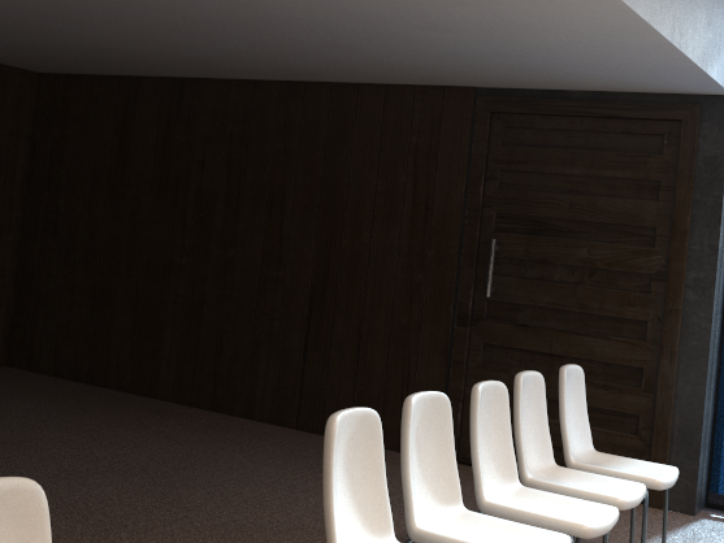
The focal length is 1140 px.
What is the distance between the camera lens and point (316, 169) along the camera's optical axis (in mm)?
8039

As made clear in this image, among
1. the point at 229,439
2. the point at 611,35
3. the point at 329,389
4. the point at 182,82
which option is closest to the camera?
the point at 611,35

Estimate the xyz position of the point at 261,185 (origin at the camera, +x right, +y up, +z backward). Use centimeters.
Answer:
(-73, 63, -824)

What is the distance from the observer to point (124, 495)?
18.8 feet

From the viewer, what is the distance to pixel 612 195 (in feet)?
23.6

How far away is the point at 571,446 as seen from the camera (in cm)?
570

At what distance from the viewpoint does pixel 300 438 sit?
781 cm

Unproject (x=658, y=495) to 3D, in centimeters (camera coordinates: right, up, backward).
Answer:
(172, -130, -702)

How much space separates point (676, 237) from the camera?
697 cm

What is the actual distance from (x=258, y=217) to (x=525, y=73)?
242 cm

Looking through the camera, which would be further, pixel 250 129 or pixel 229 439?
pixel 250 129

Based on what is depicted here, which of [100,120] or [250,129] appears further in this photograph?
[100,120]

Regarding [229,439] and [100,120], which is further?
[100,120]

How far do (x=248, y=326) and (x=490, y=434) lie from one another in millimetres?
3769

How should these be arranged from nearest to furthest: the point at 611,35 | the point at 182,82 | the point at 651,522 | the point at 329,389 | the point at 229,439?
1. the point at 611,35
2. the point at 651,522
3. the point at 229,439
4. the point at 329,389
5. the point at 182,82

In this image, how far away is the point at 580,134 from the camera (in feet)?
23.9

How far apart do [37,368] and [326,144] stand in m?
3.15

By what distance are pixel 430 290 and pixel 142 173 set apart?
256cm

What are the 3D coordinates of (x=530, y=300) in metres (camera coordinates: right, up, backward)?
(1.06, -0.18, -7.39)

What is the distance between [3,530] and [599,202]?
18.0ft

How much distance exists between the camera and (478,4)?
4.85 meters

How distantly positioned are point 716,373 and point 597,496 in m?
2.59

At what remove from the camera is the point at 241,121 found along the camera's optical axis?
8.33 metres
